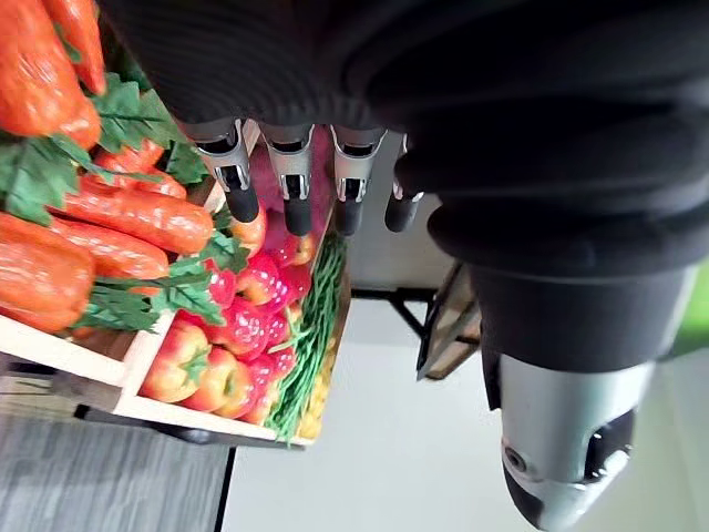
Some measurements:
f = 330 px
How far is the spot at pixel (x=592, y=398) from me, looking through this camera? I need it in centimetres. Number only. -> 6.6
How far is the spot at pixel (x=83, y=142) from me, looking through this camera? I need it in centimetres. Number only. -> 16.3
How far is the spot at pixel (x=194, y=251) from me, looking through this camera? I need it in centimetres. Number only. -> 24.9
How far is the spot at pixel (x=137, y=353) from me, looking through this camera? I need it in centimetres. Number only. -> 23.4
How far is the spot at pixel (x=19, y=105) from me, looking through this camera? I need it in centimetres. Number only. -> 13.2
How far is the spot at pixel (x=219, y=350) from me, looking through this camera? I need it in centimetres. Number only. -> 36.4
